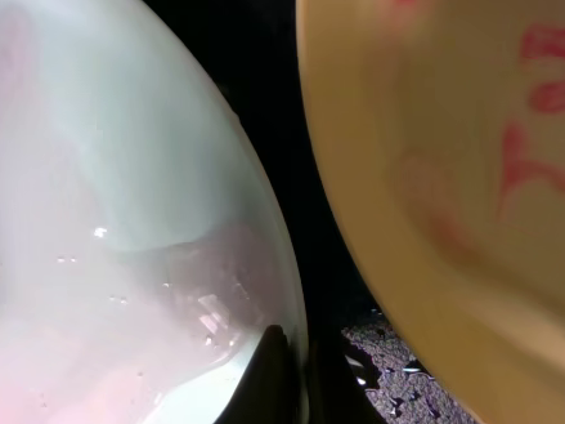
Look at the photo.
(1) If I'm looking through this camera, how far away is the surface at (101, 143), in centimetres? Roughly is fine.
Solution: About 10 cm.
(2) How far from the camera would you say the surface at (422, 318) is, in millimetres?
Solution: About 91 mm.
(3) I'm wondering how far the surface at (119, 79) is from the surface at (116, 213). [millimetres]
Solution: About 31 mm.
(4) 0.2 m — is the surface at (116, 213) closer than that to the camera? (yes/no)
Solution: Yes.
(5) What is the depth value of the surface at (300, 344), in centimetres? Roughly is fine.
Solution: About 9 cm.
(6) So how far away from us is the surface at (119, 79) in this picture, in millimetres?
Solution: About 93 mm.
